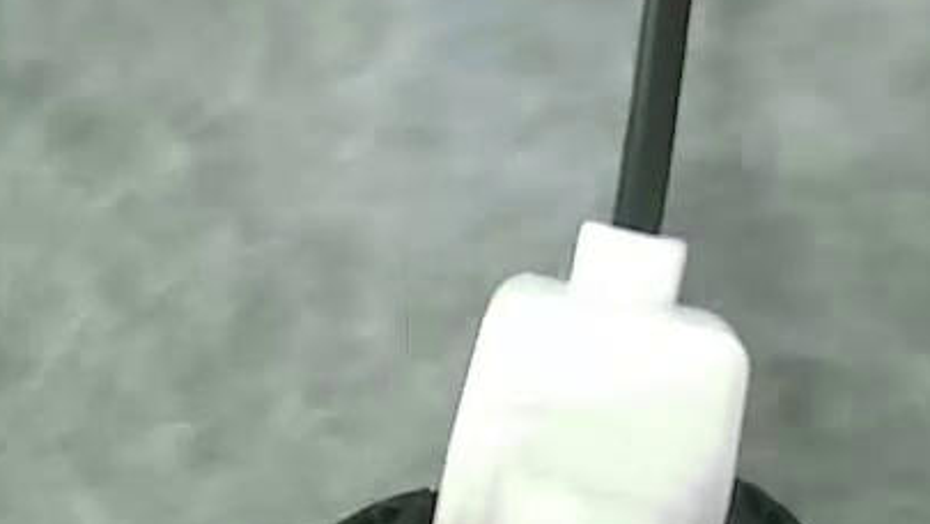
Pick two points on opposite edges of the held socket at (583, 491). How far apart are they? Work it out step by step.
Actual span: about 3.2 cm
Edges: (445, 465), (725, 518)
Apparent span = sqrt((725 - 445)^2 + (518 - 465)^2) = 285 px
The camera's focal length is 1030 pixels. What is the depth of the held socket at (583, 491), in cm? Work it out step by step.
Distance from the camera = focal length * actual span / apparent span = 1030 * 3.2 / 285 = 11.6 cm
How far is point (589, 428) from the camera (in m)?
0.115
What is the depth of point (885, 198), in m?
0.137
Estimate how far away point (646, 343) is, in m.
0.115
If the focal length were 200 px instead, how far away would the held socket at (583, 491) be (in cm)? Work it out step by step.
Distance from the camera = focal length * actual span / apparent span = 200 * 3.2 / 285 = 2.2 cm
